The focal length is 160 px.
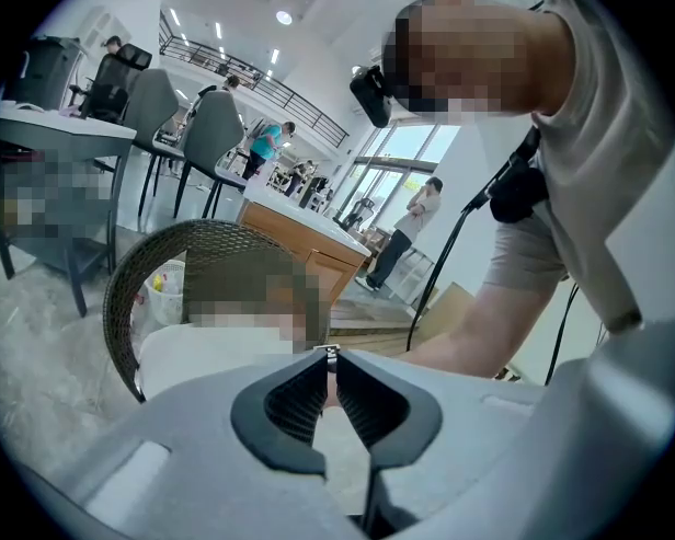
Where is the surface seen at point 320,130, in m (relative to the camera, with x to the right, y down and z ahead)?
(-0.622, -5.185, 5.037)

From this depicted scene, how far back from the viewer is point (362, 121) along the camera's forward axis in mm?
5179

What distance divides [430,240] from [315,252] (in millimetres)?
2550

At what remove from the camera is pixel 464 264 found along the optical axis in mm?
2106

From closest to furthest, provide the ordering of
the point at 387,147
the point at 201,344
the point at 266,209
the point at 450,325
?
the point at 201,344 < the point at 266,209 < the point at 450,325 < the point at 387,147

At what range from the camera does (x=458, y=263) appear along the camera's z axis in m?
2.168

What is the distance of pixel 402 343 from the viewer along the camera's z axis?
65.38 inches

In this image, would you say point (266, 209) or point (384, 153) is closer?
point (266, 209)

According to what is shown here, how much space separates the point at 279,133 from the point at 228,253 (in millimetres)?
3040

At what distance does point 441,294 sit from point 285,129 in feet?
12.652

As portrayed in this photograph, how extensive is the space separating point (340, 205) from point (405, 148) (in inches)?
103.14

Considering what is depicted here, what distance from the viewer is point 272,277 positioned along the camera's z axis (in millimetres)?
531

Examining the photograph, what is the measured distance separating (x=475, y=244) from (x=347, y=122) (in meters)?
6.404

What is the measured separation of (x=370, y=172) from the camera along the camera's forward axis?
15.009ft

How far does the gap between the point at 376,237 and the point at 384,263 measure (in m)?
1.117

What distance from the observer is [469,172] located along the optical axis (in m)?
2.195

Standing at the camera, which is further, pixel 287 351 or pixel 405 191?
pixel 405 191

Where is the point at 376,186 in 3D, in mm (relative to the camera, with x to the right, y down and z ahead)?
(1100, -2355, 4301)

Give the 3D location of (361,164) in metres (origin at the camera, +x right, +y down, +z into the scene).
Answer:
(0.794, -3.532, 4.951)

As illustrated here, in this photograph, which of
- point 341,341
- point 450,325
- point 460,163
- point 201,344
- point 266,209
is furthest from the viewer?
point 460,163

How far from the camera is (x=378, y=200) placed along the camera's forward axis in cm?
413.6

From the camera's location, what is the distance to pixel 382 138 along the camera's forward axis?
4500mm

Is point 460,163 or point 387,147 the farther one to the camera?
point 387,147
